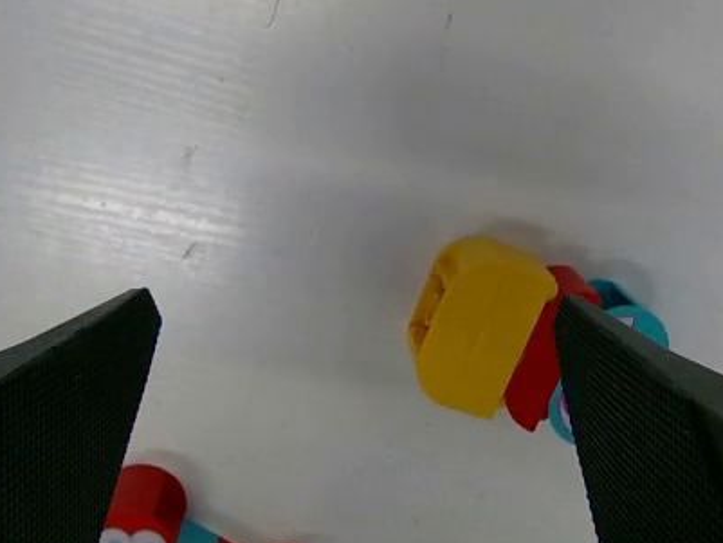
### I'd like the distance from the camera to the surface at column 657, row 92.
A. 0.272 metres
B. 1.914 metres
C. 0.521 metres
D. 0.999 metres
A. 0.272 metres

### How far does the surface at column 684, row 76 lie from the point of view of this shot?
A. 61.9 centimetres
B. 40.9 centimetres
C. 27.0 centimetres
C. 27.0 centimetres

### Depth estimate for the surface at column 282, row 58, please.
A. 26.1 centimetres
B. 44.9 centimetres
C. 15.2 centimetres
A. 26.1 centimetres

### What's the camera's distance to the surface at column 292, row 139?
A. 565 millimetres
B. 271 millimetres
B. 271 millimetres

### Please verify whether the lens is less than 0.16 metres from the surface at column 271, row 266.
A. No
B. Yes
A. No

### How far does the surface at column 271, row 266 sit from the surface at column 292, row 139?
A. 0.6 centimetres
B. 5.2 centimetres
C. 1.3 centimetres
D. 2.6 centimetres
B. 5.2 centimetres

